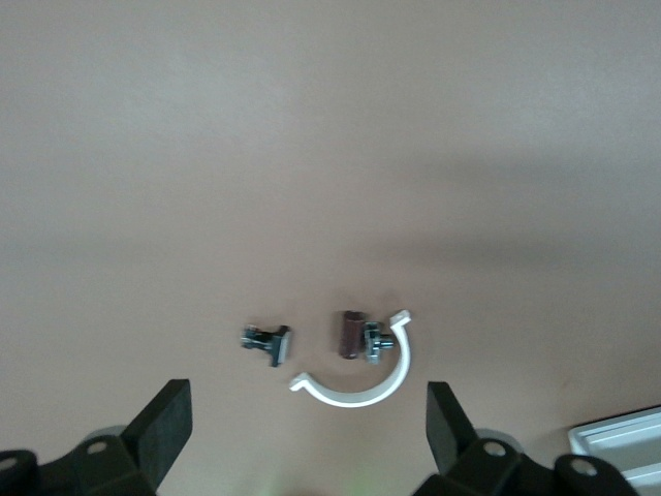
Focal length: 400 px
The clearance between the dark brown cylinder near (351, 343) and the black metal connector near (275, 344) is 70mm.
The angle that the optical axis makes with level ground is 74 degrees.
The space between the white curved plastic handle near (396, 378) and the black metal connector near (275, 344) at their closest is 37mm.
